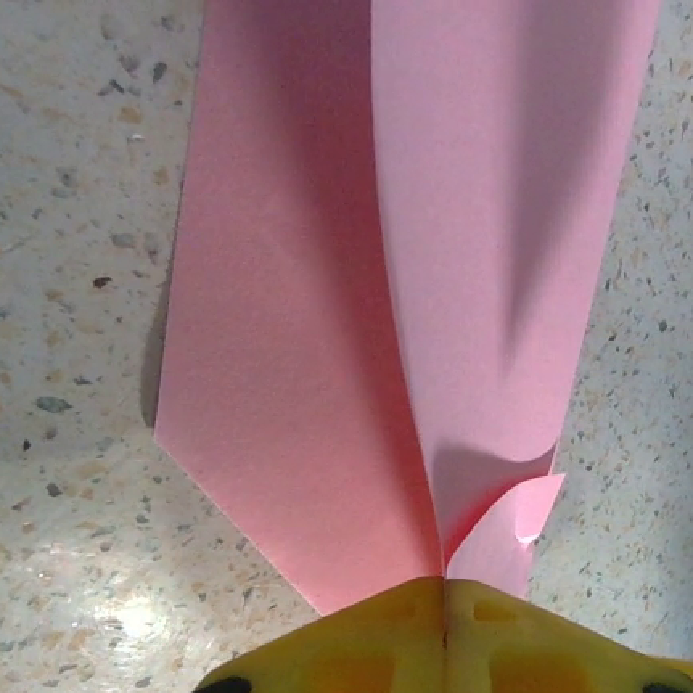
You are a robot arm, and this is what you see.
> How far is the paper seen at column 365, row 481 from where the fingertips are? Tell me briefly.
That's about 46 mm.
